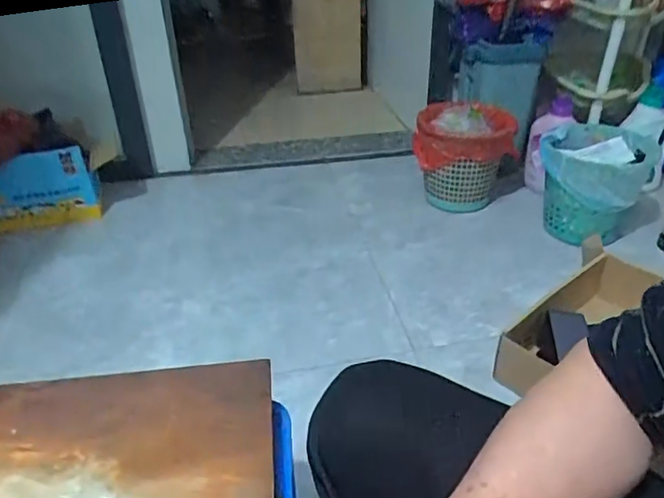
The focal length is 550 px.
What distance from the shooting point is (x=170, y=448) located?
51.0cm

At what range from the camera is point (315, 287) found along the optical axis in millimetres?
1167

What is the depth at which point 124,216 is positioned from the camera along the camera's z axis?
4.818 feet

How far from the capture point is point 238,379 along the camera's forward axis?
579 mm

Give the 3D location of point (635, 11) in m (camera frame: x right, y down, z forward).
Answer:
(0.697, -0.546, 1.249)

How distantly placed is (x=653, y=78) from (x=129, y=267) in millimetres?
1383

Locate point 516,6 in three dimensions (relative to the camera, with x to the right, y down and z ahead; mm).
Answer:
(448, -586, 1324)

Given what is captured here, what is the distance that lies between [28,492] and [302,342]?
614 mm

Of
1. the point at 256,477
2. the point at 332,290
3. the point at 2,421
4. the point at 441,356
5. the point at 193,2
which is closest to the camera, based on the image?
the point at 256,477

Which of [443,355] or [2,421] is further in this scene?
[443,355]

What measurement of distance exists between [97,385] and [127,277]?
0.658 meters

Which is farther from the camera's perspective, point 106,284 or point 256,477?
point 106,284

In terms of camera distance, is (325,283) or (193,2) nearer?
(325,283)

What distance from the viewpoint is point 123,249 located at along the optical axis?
1281 millimetres

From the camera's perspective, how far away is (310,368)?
3.348ft

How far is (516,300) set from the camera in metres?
1.129

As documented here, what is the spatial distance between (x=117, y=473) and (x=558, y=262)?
107.6cm

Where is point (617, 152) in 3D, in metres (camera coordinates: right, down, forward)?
(0.624, -0.210, 1.187)

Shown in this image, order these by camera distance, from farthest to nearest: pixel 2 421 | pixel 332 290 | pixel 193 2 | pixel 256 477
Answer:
pixel 193 2 > pixel 332 290 > pixel 2 421 > pixel 256 477

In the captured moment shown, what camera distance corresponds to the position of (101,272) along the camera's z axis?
1.227 meters

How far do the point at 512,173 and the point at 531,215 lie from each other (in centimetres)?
13.2

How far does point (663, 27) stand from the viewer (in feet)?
4.511

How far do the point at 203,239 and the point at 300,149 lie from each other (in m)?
0.480
